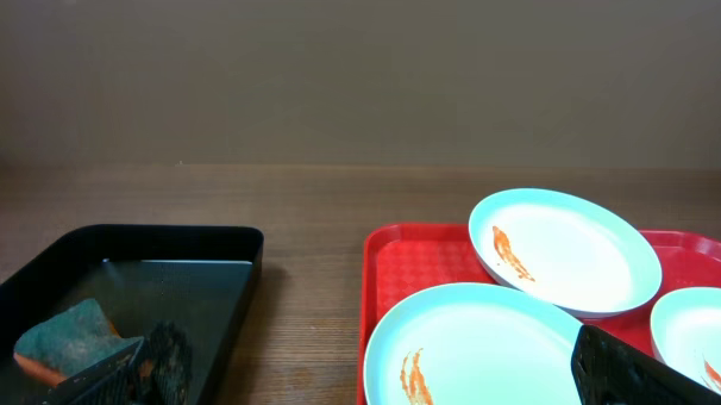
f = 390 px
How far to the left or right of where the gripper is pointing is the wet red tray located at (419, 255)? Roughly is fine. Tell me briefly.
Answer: 4 centimetres to the right or so.
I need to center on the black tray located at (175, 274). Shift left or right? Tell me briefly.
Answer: Left, judging by the image.
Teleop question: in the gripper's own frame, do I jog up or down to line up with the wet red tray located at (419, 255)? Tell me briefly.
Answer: It's down.
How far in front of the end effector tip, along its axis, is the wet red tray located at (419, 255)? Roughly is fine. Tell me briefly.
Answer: Approx. 28 centimetres.
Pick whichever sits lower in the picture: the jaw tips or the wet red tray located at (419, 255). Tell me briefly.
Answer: The jaw tips are lower in the picture.
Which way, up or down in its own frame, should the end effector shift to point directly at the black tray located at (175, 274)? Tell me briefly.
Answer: It's down in the gripper's frame.
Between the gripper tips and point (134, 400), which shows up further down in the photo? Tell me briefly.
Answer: Point (134, 400) is further down in the photo.
